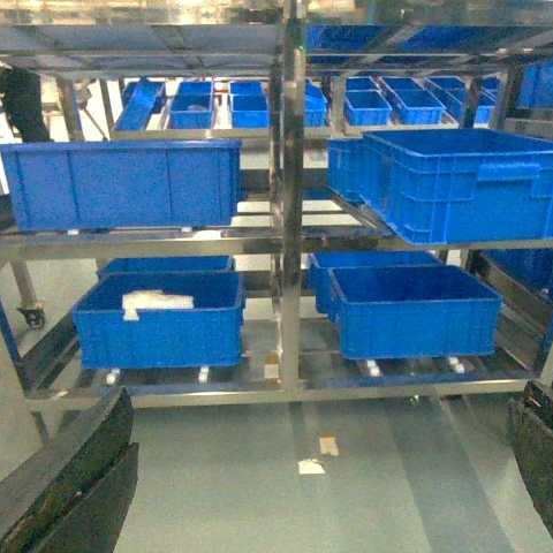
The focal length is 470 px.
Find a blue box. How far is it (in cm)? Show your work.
Position in the image: (174, 183)
Edge pixels: (9, 187), (238, 182)
Span in the image = √((238 - 9)² + (187 - 182)²) = 229 px
Real span ≈ 45.8 cm
Depth = focal length · real span / span in the image = 470 · 45.8 / 229 = 94.0 cm
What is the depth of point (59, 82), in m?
1.410
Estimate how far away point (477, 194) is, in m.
0.818
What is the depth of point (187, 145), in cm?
91.2
